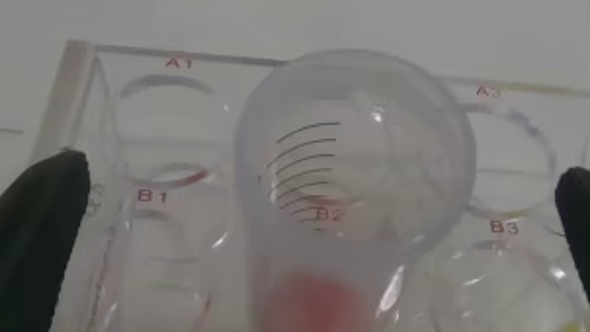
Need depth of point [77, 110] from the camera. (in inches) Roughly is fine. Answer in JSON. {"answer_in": 9}
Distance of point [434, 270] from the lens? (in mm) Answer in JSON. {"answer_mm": 193}
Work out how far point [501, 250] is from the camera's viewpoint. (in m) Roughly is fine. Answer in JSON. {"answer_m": 0.19}
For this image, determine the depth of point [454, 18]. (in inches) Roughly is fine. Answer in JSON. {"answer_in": 11}
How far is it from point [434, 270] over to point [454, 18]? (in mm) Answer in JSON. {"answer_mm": 120}
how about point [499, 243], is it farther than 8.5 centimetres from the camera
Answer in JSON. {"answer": true}
